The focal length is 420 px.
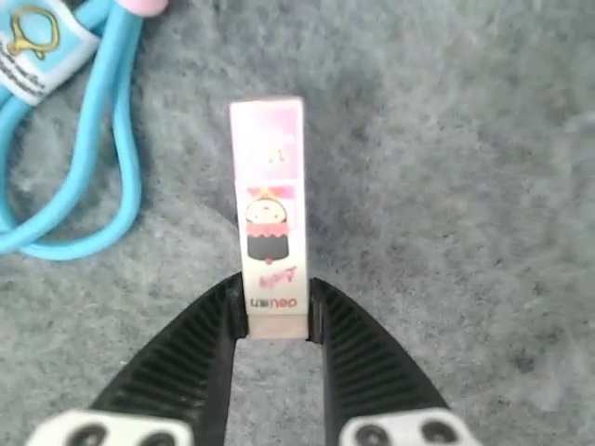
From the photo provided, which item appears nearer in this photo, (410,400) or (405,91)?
(410,400)

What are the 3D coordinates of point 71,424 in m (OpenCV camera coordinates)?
(-0.040, 0.034, 0.072)

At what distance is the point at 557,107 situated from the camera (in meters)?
0.139

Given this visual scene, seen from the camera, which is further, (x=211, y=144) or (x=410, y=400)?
(x=211, y=144)

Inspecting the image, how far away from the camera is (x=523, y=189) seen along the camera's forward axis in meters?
0.146

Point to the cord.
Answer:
(85, 177)

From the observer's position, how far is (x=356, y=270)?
0.493 ft

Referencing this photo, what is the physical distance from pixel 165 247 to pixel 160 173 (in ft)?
0.083

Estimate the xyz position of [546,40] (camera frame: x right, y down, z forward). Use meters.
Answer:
(0.076, -0.058, 0.133)

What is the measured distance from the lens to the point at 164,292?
0.147 meters

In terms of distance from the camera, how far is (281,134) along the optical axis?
0.101 m

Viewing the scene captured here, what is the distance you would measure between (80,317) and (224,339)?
7.3 centimetres

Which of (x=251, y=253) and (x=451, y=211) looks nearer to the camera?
(x=251, y=253)

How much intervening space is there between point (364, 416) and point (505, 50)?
0.385 feet

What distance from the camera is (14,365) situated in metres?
0.151

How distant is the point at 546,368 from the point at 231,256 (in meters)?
0.130

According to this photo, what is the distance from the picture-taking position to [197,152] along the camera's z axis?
0.443 feet

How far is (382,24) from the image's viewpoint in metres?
0.129
